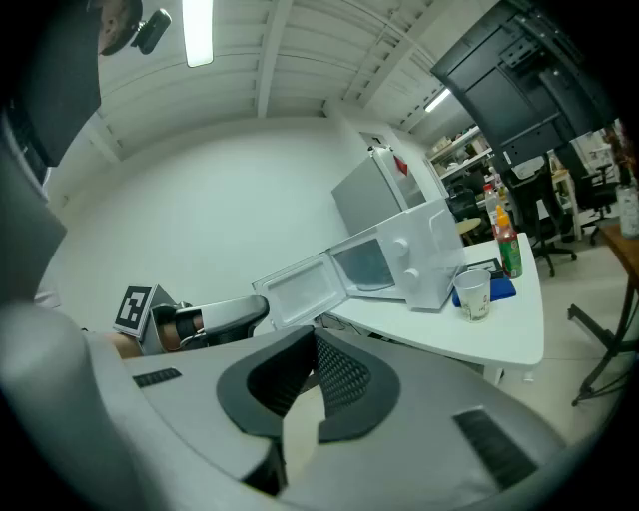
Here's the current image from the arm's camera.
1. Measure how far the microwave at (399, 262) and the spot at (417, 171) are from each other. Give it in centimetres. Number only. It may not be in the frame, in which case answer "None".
309
